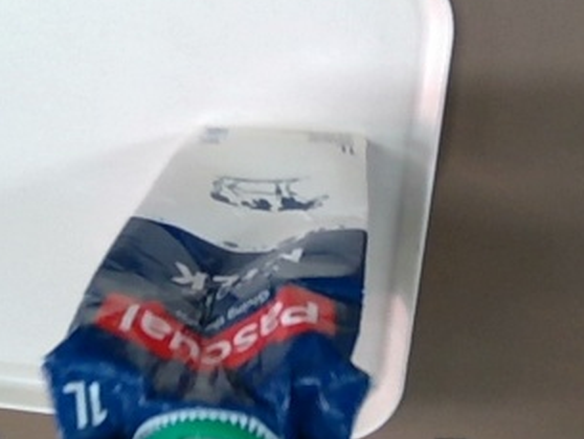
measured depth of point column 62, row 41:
30.1 cm
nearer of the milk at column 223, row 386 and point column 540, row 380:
the milk at column 223, row 386
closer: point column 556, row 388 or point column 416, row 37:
point column 416, row 37
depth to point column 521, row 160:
30.8 cm
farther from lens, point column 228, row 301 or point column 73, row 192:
point column 73, row 192
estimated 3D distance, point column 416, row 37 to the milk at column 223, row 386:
18.4 cm
